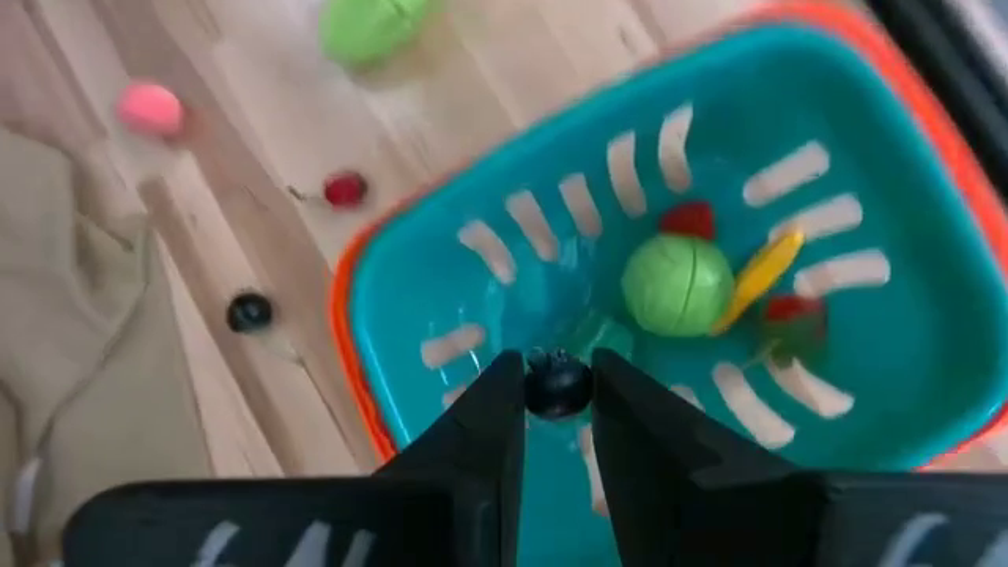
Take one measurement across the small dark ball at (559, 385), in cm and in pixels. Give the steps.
Physical size ≈ 1.4 cm
Edge pixels: (559, 350), (559, 419)
Size in the image = 419 − 350 = 69 px
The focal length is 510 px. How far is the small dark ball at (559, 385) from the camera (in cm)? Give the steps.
Distance = focal length × physical size ÷ size in the image = 510 × 1.4 ÷ 69 = 10.3 cm
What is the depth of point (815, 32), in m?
0.17
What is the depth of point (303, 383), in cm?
29.9
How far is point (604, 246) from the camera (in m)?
0.28
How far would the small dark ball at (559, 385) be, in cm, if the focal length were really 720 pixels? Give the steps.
Distance = focal length × physical size ÷ size in the image = 720 × 1.4 ÷ 69 = 14.6 cm
